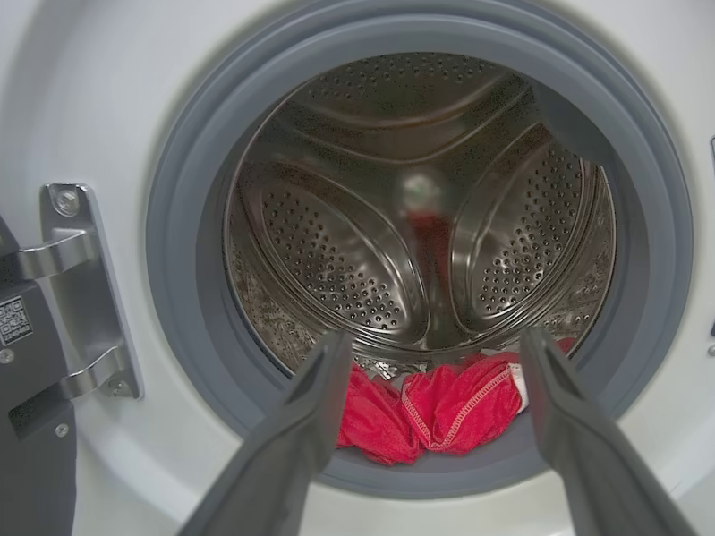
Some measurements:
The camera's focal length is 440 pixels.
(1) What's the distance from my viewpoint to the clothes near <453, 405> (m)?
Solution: 0.352 metres.
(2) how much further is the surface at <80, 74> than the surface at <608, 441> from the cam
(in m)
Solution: 0.187 metres.
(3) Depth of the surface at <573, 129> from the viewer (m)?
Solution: 0.247 metres.
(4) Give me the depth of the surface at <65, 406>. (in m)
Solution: 0.269 metres.
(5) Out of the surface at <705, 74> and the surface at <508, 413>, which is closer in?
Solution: The surface at <705, 74>.
